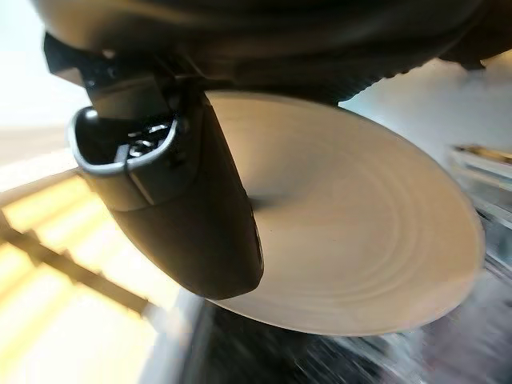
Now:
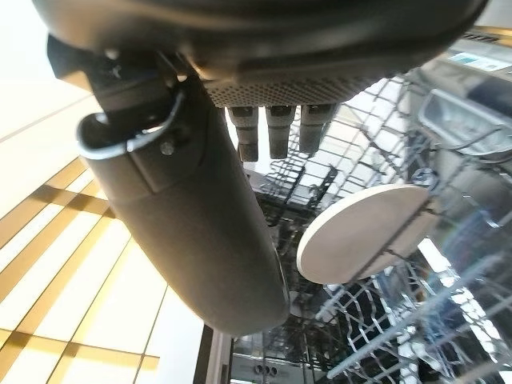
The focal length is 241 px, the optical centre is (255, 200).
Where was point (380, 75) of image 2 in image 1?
on the gripper
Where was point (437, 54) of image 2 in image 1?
on the gripper
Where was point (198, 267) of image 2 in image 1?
moved
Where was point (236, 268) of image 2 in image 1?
moved
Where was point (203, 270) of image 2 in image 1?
moved
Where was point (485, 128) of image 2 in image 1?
out of view
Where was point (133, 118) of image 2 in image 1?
on the gripper
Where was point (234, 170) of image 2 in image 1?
on the gripper
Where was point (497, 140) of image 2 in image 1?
out of view
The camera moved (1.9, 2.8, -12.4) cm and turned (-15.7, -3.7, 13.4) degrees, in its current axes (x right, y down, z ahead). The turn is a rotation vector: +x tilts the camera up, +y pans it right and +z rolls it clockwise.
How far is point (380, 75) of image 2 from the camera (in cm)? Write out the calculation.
In image 1: it moves with the camera, so can't triangulate
Depth by eye ~ 6.2 cm
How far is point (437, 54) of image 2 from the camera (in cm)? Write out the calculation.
In image 1: it moves with the camera, so can't triangulate
Depth by eye ~ 5.4 cm
